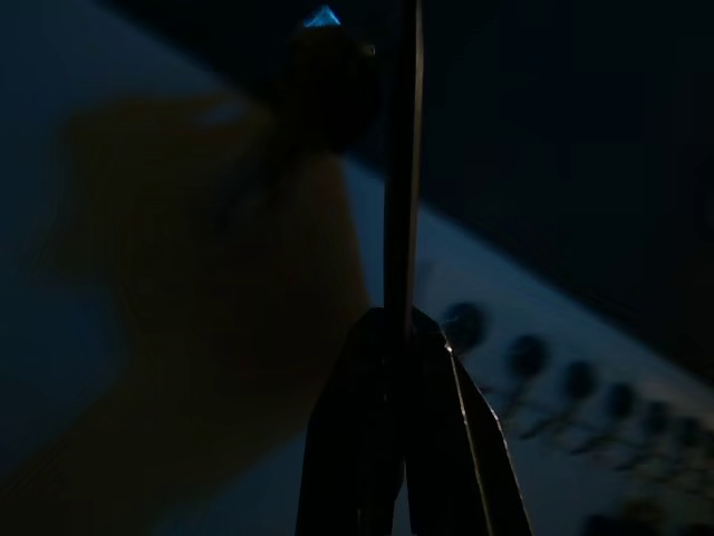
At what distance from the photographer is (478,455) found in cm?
6.8

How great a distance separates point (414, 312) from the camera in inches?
3.62

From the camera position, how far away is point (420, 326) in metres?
0.088
